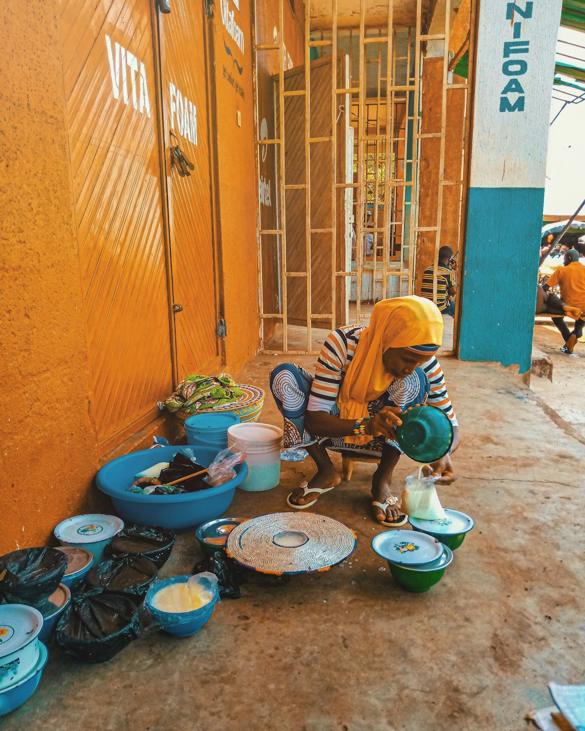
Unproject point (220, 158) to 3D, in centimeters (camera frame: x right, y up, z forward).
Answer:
(-58, 167, 438)

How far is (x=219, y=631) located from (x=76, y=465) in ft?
2.96

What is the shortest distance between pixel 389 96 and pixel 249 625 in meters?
5.54

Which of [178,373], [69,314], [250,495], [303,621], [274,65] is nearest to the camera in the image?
[303,621]

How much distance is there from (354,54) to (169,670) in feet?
37.4

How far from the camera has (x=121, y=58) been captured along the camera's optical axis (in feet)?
8.92

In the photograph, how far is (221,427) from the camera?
283 cm

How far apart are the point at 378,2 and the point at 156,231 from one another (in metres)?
7.56

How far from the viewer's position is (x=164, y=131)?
10.7 feet

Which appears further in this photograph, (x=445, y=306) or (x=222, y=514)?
(x=445, y=306)

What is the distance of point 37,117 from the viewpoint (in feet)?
6.17

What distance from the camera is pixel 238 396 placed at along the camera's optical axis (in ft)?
10.7

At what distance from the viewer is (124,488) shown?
2500mm

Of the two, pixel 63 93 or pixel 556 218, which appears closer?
pixel 63 93

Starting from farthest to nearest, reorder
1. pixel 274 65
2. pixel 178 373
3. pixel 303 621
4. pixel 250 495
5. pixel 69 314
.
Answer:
pixel 274 65 > pixel 178 373 > pixel 250 495 > pixel 69 314 > pixel 303 621

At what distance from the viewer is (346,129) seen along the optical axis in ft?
19.0

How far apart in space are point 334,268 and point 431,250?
11.7 ft

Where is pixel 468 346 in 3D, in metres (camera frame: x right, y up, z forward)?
(1.79, 0.19, 5.56)

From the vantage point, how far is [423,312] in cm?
217

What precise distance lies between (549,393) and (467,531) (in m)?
4.74

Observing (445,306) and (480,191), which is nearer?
(480,191)

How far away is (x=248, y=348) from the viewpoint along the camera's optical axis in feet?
18.2

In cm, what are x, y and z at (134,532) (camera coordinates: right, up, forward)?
(-60, -64, 207)
